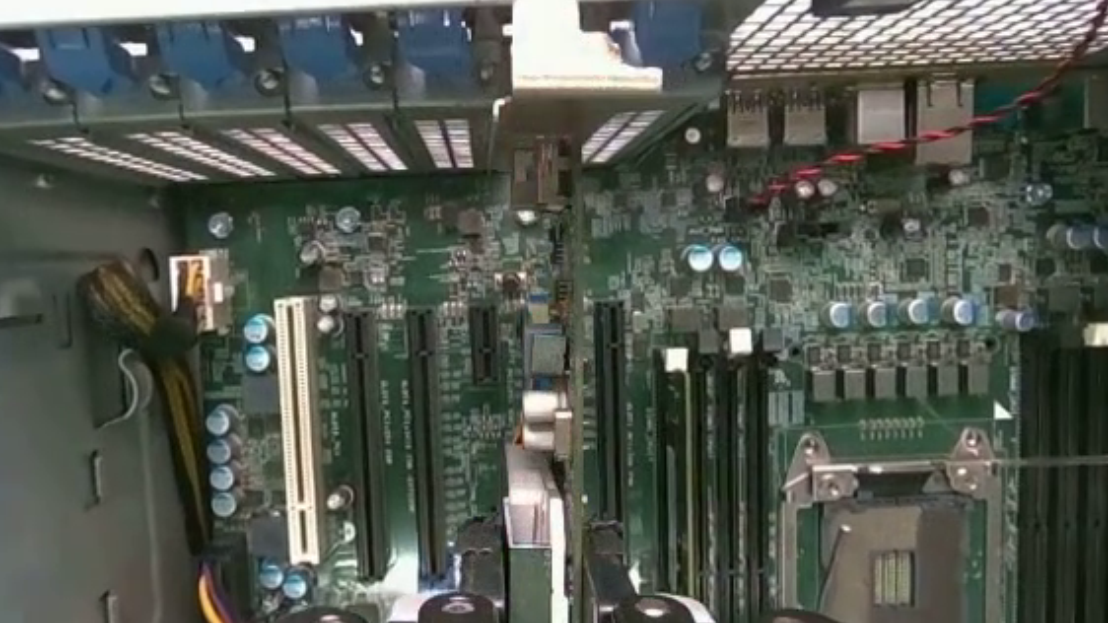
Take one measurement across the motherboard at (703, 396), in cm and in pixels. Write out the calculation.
True size ≈ 27.4 cm
Edges: (206, 411), (1021, 387)
Size in the image = sqrt((1021 - 206)^2 + (411 - 387)^2) = 815 px
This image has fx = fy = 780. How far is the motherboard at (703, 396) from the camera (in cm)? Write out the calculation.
Distance = focal length * true size / size in the image = 780 * 27.4 / 815 = 26.2 cm
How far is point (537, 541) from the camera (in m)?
0.136
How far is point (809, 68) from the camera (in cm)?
21.5
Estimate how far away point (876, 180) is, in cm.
25.5
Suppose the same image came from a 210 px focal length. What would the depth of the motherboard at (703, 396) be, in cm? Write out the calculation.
Distance = focal length * true size / size in the image = 210 * 27.4 / 815 = 7.1 cm
